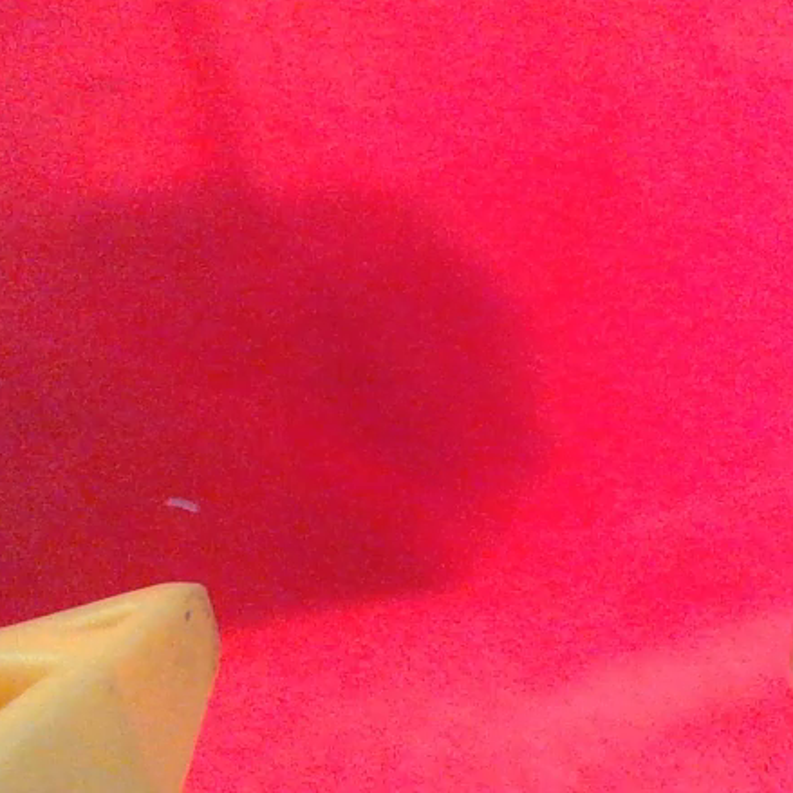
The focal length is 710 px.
Tell me the sideways distance I'd have to cover to line up with the red fabric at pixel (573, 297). Give it in centimetres. Format: JSON Count right as positive.
Answer: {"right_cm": 1.5}
Along the direction of approach, how far does the red fabric lie ahead of the tips? Give it in centimetres. Format: JSON
Answer: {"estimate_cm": 8.0}
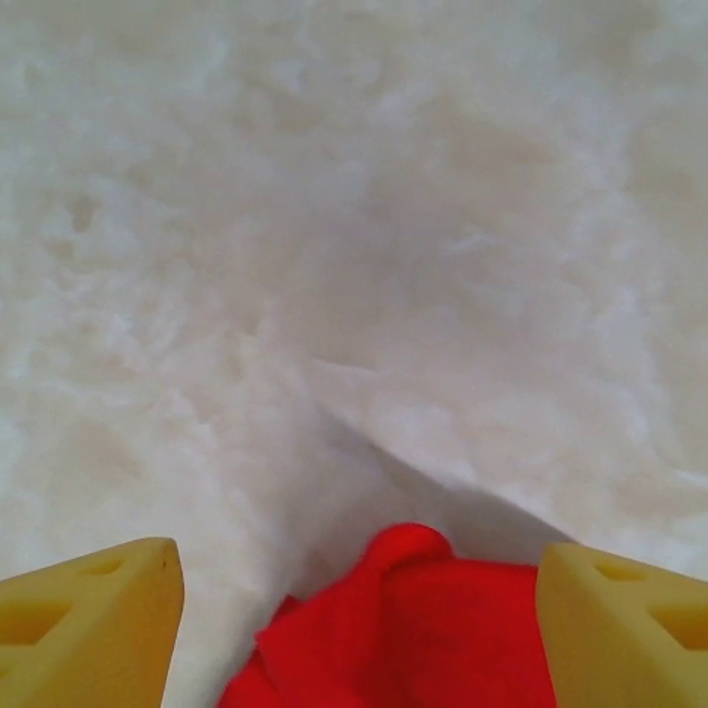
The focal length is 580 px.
Tell me the sideways distance I'd have to cover to line up with the red cloth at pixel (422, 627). Give it in centimetres. Format: JSON Use signs: + is right.
Answer: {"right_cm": 1.9}
Along the direction of approach, how far does the red cloth lie ahead of the tips? Give it in centimetres. Format: JSON
Answer: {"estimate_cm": 5.2}
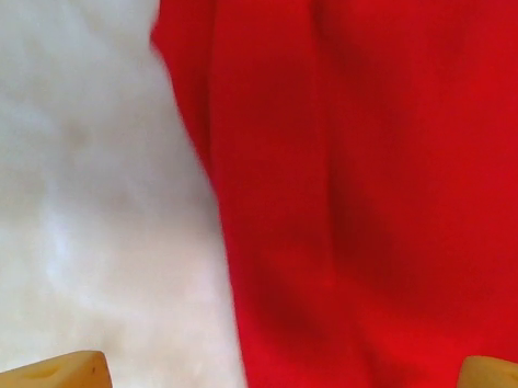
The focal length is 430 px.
Tell me the sideways distance I'd have to cover to line up with the red fabric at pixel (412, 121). Give it in centimetres. Format: JSON Positive means right.
Answer: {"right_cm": 4.8}
Along the direction of approach, how far does the red fabric lie ahead of the tips? Give it in centimetres. Format: JSON
Answer: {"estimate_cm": 9.3}
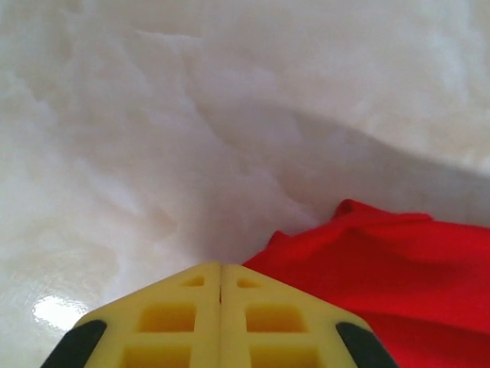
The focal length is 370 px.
Tell me the sideways distance I'd have to cover to line up with the red cloth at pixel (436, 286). Give it in centimetres. Format: JSON Positive means right.
Answer: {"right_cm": 8.0}
Along the direction of approach, how far does the red cloth lie ahead of the tips? Give it in centimetres. Format: JSON
Answer: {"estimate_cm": 3.1}
